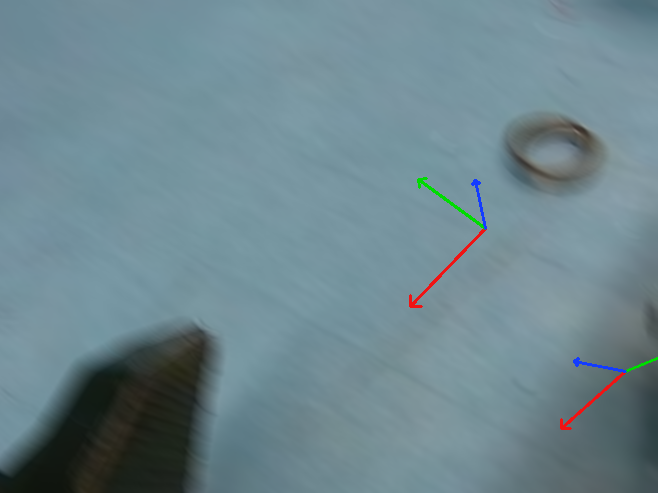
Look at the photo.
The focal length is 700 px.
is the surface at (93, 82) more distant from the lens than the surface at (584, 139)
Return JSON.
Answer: {"answer": true}
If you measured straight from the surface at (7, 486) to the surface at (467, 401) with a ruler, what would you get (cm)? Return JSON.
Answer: {"answer_cm": 8.8}
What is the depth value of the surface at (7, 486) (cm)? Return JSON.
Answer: {"answer_cm": 6.8}
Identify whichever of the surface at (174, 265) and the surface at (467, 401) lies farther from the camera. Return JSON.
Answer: {"answer": "surface at (174, 265)"}
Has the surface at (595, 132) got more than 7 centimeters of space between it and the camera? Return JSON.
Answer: {"answer": true}
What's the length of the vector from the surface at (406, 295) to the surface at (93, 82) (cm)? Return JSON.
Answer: {"answer_cm": 13.2}
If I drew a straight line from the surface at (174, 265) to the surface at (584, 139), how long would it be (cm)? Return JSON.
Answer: {"answer_cm": 10.5}
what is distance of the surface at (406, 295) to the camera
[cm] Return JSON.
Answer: {"answer_cm": 15.2}
